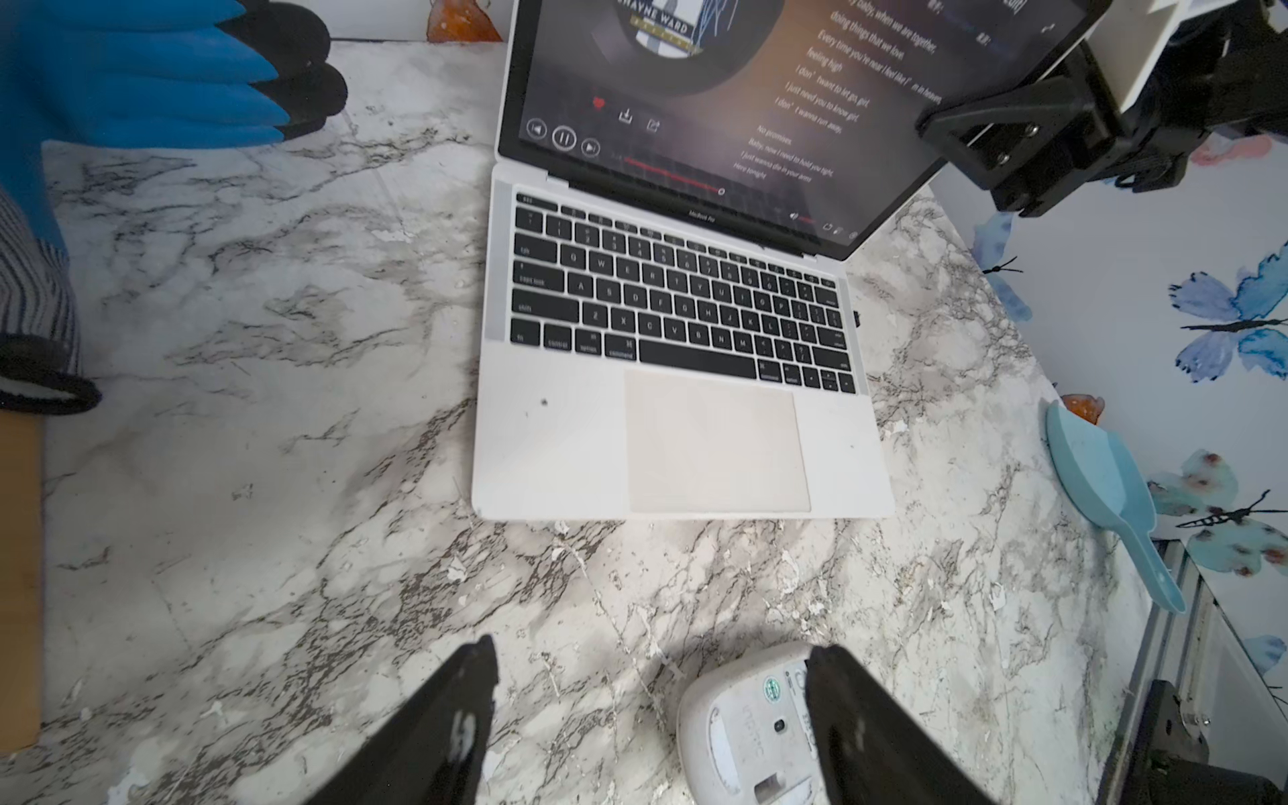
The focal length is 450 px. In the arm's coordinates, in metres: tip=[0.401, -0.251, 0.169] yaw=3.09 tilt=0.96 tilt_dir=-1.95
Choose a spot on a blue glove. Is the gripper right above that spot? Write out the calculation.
Blue glove: pixel (118, 74)
Where the gripper would land: (521, 643)
Offset right in the image ~ -0.197 m
Offset up in the image ~ 0.206 m
Image right, in the arm's axes = (cos(yaw), sin(yaw)) = (cos(3.09), sin(3.09)) = (-0.999, 0.052)
Image up, in the arm's axes = (-sin(yaw), cos(yaw)) = (-0.052, -0.999)
Move = offset right * image right + offset up * image up = -0.197 * (-0.999, 0.052) + 0.206 * (-0.052, -0.999) = (0.186, -0.216) m
New position = tip + move = (0.401, -0.251) + (0.186, -0.216) = (0.587, -0.467) m
Distance to move = sqrt(0.186**2 + (-0.216)**2) = 0.285 m
Lined up (within 0.02 m)? 0.285 >= 0.02, so no
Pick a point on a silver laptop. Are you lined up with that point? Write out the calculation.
Silver laptop: pixel (708, 146)
Where the gripper would land: (521, 643)
Offset right in the image ~ 0.075 m
Offset up in the image ~ 0.271 m
Image right, in the arm's axes = (cos(yaw), sin(yaw)) = (cos(3.09), sin(3.09)) = (-0.999, 0.052)
Image up, in the arm's axes = (-sin(yaw), cos(yaw)) = (-0.052, -0.999)
Move = offset right * image right + offset up * image up = 0.075 * (-0.999, 0.052) + 0.271 * (-0.052, -0.999) = (-0.089, -0.267) m
New position = tip + move = (0.401, -0.251) + (-0.089, -0.267) = (0.312, -0.518) m
Distance to move = sqrt((-0.089)**2 + (-0.267)**2) = 0.281 m
Lined up (within 0.02 m)? 0.281 >= 0.02, so no
